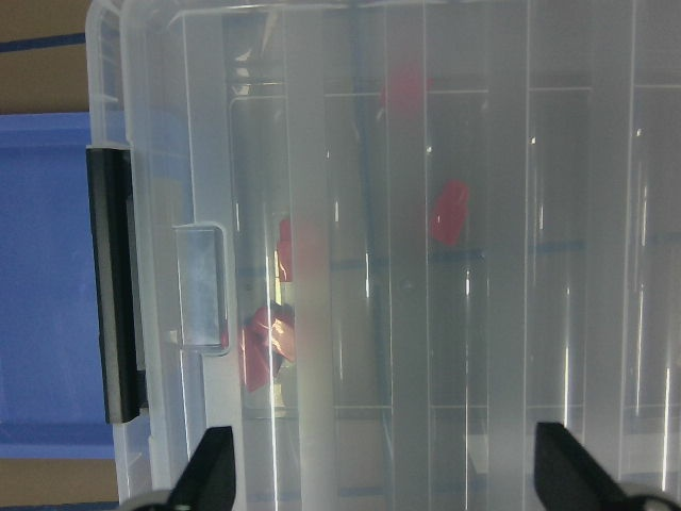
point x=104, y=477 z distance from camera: 0.508 metres
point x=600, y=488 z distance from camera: 0.112 metres
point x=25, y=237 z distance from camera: 0.488 metres
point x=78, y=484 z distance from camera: 0.510 metres
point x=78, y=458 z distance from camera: 0.496 metres
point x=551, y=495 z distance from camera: 0.134 metres
